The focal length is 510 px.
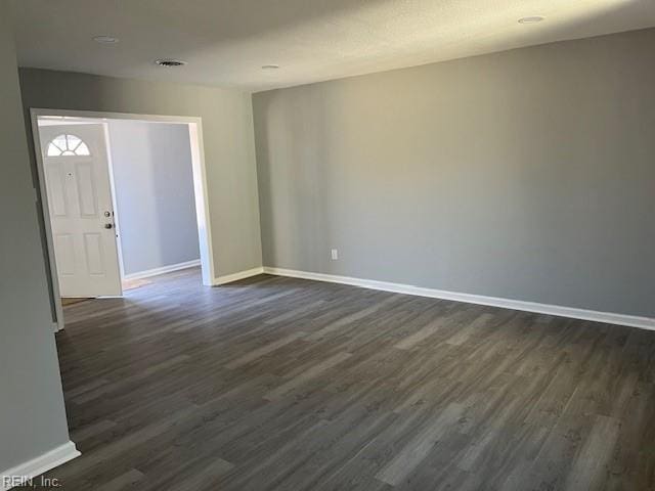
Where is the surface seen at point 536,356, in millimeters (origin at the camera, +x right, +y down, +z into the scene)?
(1571, 833, 3844)

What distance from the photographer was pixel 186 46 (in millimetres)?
3949

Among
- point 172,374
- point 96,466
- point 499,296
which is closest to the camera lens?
point 96,466

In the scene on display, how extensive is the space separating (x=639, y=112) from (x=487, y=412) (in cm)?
278

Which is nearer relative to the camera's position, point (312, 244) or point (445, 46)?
point (445, 46)

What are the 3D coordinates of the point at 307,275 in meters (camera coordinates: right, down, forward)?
(-0.26, 0.39, 6.66)

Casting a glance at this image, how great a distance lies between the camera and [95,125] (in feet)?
19.4

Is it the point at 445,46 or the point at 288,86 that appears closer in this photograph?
the point at 445,46

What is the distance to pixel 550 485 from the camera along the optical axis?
93.3 inches

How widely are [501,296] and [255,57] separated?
3.24 metres

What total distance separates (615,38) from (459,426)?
3.35 meters

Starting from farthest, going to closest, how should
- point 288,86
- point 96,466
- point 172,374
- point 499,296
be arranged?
point 288,86, point 499,296, point 172,374, point 96,466

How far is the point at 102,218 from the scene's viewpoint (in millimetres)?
6031

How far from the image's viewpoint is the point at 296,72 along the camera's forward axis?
5297mm

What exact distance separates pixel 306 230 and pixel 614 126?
11.9 ft

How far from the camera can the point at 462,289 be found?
5.34 m

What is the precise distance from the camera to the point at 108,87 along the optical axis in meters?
5.27

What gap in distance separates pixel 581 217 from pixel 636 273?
2.07 feet

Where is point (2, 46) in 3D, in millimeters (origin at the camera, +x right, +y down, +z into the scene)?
(-1524, -934, 2402)

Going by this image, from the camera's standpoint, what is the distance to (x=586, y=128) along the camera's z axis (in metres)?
4.35

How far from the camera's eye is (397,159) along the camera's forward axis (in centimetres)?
557

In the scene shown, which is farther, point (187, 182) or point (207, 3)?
point (187, 182)

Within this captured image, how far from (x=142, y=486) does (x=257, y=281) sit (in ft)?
13.7
